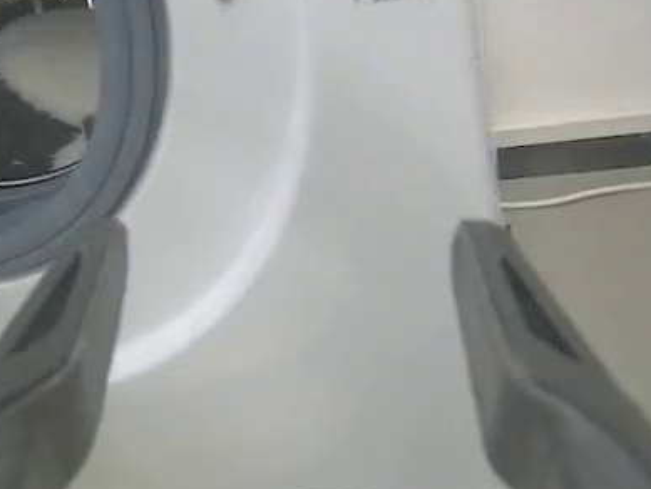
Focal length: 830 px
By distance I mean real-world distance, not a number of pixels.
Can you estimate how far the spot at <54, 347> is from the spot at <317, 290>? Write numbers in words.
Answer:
Thirty-two centimetres.
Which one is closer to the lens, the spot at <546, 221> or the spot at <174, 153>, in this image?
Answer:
The spot at <174, 153>.
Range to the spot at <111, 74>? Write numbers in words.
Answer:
Thirty-seven centimetres.
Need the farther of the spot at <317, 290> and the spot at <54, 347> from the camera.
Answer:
The spot at <317, 290>.
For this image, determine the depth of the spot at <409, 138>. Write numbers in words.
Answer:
Thirty-five centimetres.
